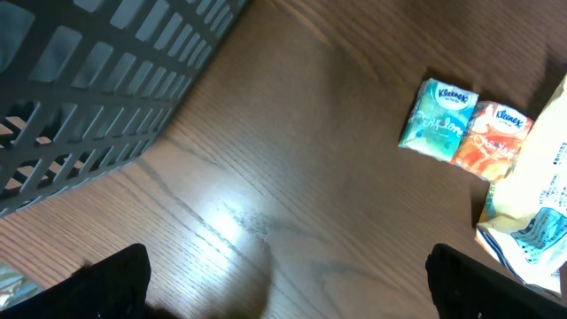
gripper has to go left to reach the teal packet at (436, 128)? Yes or no? no
Along the approach direction, how far must the gripper still advance to reach the teal packet at (436, 128)? 203 millimetres
